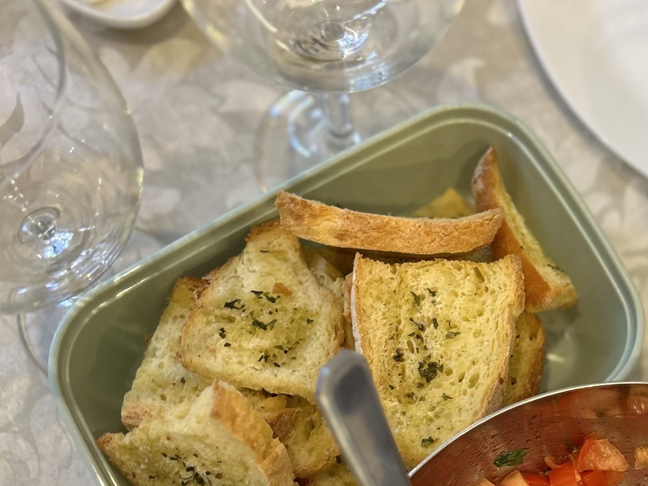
Need to know how long the toasted bread slice @ (387, 228) is before moving on. Use centimeters.
7.7
What is the depth value of the green ceramic dish @ (373, 189), in centimeters?
50.7
